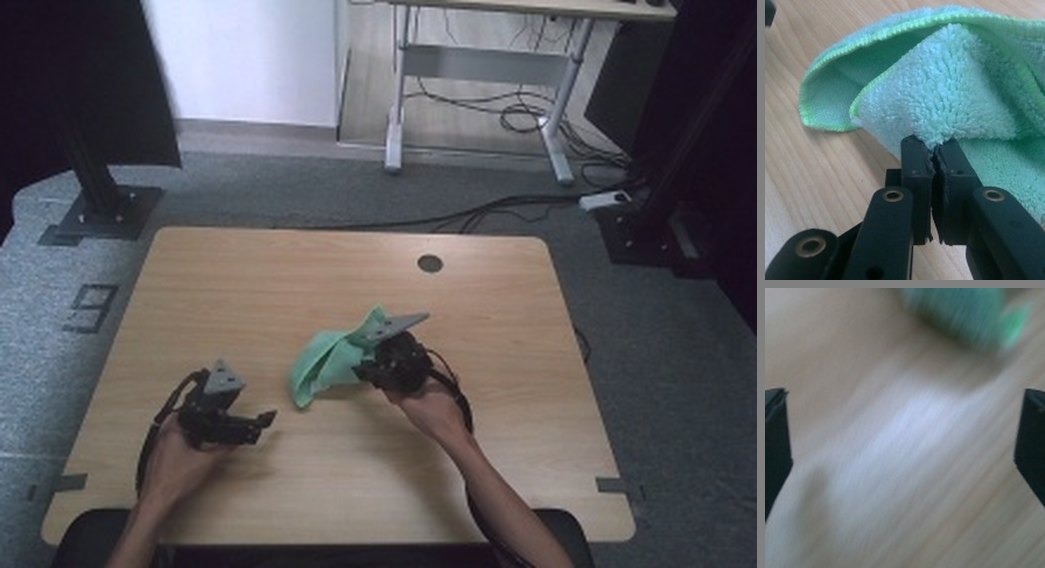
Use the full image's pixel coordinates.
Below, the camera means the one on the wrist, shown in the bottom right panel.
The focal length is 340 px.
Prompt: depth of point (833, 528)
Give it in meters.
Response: 0.121 meters

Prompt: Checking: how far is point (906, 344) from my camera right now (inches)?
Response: 6.2 inches

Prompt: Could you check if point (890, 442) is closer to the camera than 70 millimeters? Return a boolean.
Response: false

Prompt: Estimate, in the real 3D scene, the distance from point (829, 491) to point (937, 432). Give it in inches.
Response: 1.9 inches

